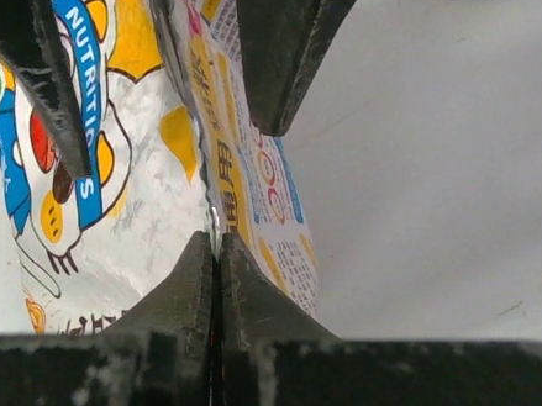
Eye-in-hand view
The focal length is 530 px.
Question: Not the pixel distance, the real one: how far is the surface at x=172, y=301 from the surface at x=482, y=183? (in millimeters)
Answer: 429

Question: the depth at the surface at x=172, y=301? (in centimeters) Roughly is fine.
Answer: 9

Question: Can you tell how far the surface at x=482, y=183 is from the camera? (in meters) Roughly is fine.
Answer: 0.47

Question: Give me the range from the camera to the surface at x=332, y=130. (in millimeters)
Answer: 450

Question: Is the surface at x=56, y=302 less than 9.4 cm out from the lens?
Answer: no

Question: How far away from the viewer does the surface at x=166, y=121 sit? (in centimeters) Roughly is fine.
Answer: 16

